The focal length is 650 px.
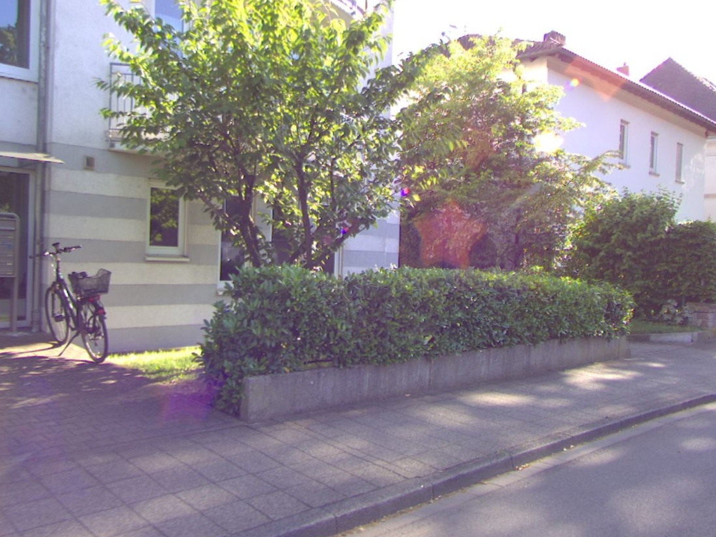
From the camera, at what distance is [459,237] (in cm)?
1686

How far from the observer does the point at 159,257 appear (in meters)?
9.25

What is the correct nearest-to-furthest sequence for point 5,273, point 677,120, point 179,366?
point 179,366
point 5,273
point 677,120

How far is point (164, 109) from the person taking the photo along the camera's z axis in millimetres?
5982

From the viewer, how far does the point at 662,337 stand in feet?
45.0

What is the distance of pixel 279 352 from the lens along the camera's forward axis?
5.58 m

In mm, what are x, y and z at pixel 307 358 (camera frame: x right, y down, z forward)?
(-496, 825, 6163)

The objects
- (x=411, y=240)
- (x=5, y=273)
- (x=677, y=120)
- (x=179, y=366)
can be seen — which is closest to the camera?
(x=179, y=366)

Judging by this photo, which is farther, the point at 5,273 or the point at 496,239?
the point at 496,239

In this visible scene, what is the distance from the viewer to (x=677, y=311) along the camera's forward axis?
568 inches

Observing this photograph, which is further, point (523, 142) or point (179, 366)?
point (523, 142)

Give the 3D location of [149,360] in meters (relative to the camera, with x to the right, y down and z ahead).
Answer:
(-2.39, 1.02, 7.17)

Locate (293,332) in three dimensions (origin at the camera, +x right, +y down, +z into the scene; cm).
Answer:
(-56, 53, 559)

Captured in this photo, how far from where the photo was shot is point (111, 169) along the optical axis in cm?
860

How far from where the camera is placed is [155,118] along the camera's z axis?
6.50 metres

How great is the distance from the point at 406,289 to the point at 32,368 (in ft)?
12.5

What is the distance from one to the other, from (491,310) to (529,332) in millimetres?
1137

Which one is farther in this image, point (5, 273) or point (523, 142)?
point (523, 142)

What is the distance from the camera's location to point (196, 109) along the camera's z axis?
557 cm

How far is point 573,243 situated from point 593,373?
7.39 meters

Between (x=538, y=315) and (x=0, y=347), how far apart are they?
6528mm

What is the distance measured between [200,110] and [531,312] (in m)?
4.95

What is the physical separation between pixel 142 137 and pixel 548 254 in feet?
38.8
